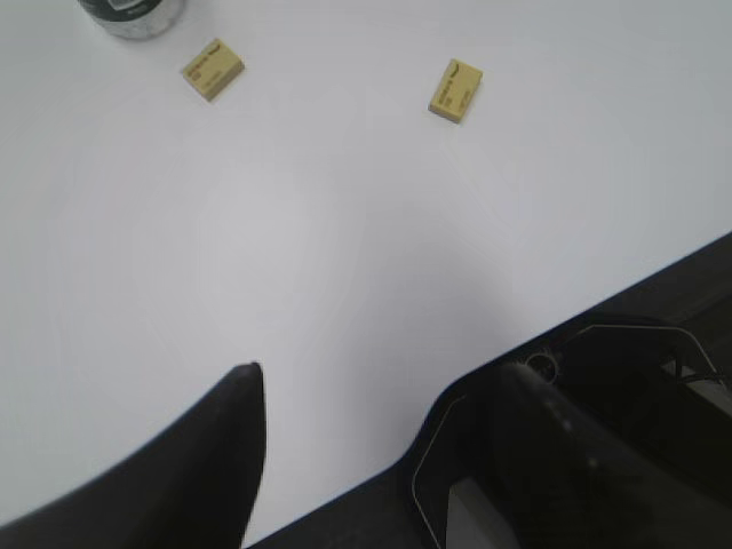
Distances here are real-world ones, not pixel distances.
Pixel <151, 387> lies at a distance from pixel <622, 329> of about 33.5 inches.
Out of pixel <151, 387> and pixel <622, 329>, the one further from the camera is pixel <622, 329>.
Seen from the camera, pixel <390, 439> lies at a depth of 12.4 inches.
